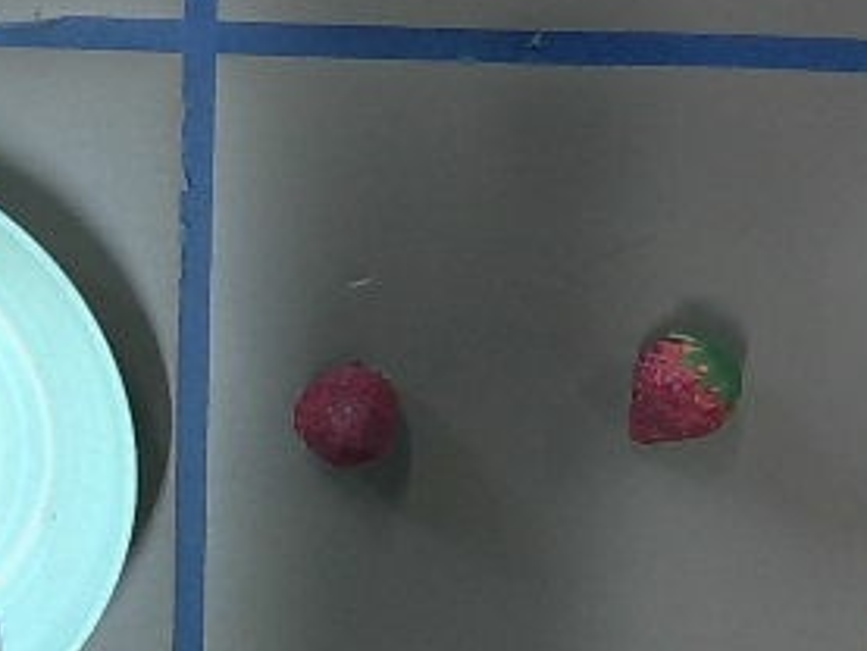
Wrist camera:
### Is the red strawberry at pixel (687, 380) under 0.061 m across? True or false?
true

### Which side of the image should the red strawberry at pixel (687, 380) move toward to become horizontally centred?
left

